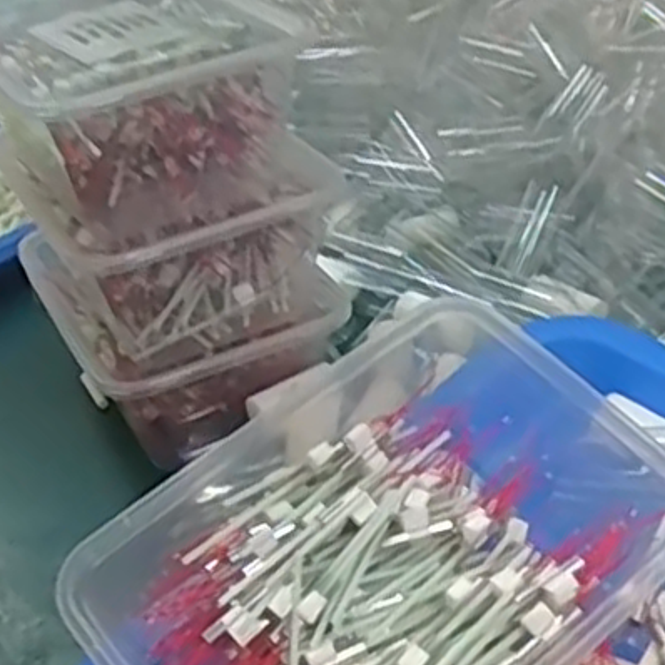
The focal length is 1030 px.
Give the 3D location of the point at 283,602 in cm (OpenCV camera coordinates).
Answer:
(-1.5, 8.1, 30.3)

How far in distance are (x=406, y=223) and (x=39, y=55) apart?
244mm

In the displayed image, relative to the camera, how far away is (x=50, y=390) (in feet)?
1.710

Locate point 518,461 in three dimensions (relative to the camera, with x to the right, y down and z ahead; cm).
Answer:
(6.6, 4.6, 36.2)

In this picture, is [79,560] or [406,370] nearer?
[79,560]

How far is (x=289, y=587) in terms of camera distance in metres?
0.305

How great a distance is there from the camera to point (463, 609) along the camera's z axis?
301mm

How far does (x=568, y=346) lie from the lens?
1.328 feet

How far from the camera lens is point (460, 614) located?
0.301 meters

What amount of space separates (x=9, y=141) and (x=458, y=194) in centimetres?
25.9

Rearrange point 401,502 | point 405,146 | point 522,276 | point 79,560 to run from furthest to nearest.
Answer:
point 405,146, point 522,276, point 401,502, point 79,560

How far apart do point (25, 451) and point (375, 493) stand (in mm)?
238

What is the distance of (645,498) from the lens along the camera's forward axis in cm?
37.6

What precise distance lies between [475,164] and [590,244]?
0.328ft

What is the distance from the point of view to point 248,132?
44.9 cm

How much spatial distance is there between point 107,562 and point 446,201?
1.205 feet

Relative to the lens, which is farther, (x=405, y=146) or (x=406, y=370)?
(x=405, y=146)

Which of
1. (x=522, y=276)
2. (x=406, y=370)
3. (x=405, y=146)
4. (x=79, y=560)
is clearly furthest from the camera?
(x=405, y=146)

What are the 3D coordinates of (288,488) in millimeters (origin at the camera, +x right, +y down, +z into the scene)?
(-14, 50, 325)

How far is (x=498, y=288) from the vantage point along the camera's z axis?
0.555m

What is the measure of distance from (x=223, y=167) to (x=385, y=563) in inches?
8.24

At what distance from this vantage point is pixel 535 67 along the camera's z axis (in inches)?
24.20

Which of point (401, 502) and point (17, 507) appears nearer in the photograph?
point (401, 502)
